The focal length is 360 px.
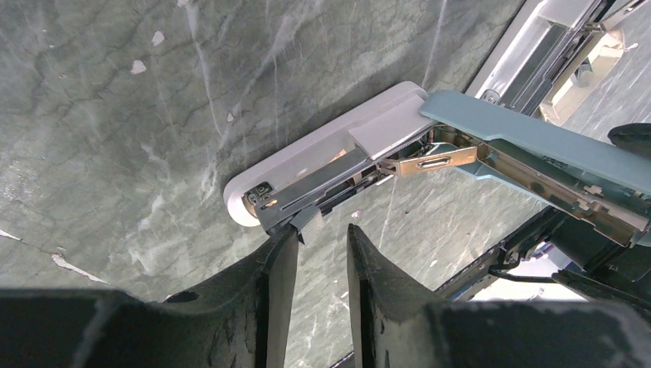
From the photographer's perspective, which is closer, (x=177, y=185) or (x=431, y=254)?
(x=177, y=185)

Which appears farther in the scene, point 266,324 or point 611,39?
point 611,39

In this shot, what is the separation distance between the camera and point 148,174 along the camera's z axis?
135 mm

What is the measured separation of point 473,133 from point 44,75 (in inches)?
5.62

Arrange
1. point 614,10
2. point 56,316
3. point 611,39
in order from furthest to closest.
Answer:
1. point 611,39
2. point 614,10
3. point 56,316

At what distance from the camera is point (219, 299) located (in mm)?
73

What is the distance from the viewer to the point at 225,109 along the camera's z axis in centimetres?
13.4

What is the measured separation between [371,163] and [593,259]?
15.78 inches

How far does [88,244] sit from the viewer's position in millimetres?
141

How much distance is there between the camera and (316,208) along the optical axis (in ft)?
0.485

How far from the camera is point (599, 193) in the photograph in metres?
0.128

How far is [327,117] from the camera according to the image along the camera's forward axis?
0.529 feet

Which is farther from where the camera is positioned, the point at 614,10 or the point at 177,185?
the point at 614,10

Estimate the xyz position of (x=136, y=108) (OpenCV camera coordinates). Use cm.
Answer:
(-6.1, -2.5, 11.8)

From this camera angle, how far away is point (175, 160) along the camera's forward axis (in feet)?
0.449

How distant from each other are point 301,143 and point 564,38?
5.37 inches

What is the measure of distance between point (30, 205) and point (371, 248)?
0.114m

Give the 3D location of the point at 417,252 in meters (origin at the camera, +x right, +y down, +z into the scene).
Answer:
(0.080, 0.059, 0.308)

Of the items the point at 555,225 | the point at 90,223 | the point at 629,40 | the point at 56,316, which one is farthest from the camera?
the point at 555,225

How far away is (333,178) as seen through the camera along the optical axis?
14.9 centimetres

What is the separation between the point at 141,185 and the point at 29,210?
0.113 ft

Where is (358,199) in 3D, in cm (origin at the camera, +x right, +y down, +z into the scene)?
(2.0, 0.9, 21.3)

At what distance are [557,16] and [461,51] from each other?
0.047 m
